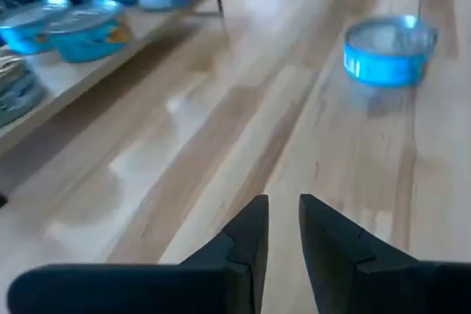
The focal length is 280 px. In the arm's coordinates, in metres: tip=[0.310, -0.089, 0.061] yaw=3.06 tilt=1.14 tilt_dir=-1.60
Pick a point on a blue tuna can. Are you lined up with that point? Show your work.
Blue tuna can: pixel (390, 43)
Going straight down, the gripper lands at: (294, 284)
Offset right in the picture ≈ 0.111 m
Offset up in the picture ≈ 0.210 m
Picture right, in the arm's axes = (cos(yaw), sin(yaw)) = (cos(3.06), sin(3.06)) = (-0.997, 0.082)
Picture up, in the arm's axes = (-sin(yaw), cos(yaw)) = (-0.082, -0.997)
Move = offset right × picture right + offset up × picture up = 0.111 × (-0.997, 0.082) + 0.210 × (-0.082, -0.997) = (-0.128, -0.200) m
Target = tip + move = (0.310, -0.089) + (-0.128, -0.200) = (0.182, -0.289) m
Length of the move = √((-0.128)² + (-0.200)²) = 0.237 m
Lined up (within 0.02 m)? 0.237 ≥ 0.02, so no
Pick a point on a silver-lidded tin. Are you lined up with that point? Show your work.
Silver-lidded tin: pixel (11, 91)
Going straight down, the gripper lands at: (294, 284)
Offset right in the picture ≈ -0.220 m
Offset up in the picture ≈ 0.139 m
Picture right, in the arm's axes = (cos(yaw), sin(yaw)) = (cos(3.06), sin(3.06)) = (-0.997, 0.082)
Picture up, in the arm's axes = (-sin(yaw), cos(yaw)) = (-0.082, -0.997)
Move = offset right × picture right + offset up × picture up = -0.220 × (-0.997, 0.082) + 0.139 × (-0.082, -0.997) = (0.208, -0.157) m
Target = tip + move = (0.310, -0.089) + (0.208, -0.157) = (0.518, -0.246) m
Length of the move = √(0.208² + (-0.157)²) = 0.261 m
Lined up (within 0.02 m)? 0.261 ≥ 0.02, so no
